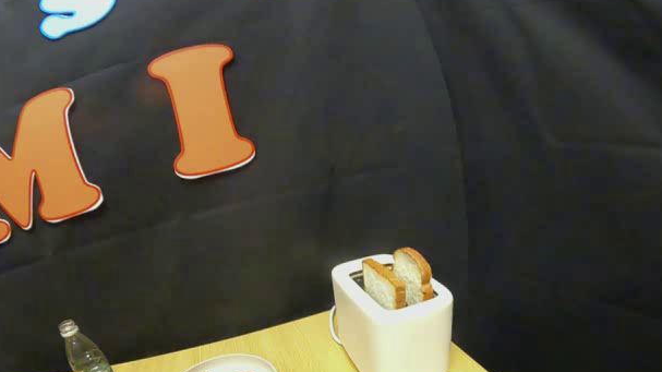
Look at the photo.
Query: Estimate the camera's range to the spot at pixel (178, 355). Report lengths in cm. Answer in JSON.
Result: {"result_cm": 56.9}
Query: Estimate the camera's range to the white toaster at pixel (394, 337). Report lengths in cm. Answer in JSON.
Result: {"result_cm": 36.5}
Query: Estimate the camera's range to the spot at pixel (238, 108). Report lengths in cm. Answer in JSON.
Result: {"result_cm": 63.9}
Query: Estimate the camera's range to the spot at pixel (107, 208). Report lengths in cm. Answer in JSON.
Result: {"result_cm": 56.6}
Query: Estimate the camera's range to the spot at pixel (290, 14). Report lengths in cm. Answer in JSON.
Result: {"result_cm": 65.8}
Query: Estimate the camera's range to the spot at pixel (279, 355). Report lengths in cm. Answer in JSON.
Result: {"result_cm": 53.3}
